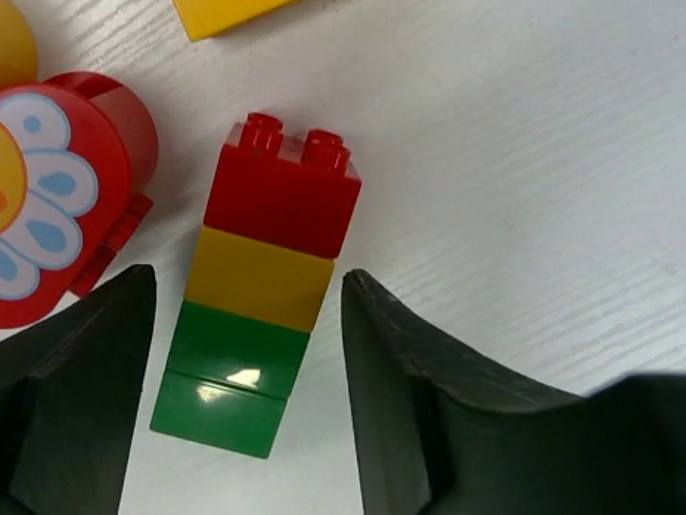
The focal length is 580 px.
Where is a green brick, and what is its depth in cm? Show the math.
Location: (198, 410)
Opposite edges: (158, 400), (276, 431)
Apparent size = sqrt((276 - 158)^2 + (431 - 400)^2) = 122 px
Physical size: about 3.2 cm
Depth = focal length * physical size / apparent size = 580 * 3.2 / 122 = 15.2 cm
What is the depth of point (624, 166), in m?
0.152
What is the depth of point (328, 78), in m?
0.148
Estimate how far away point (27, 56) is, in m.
0.141
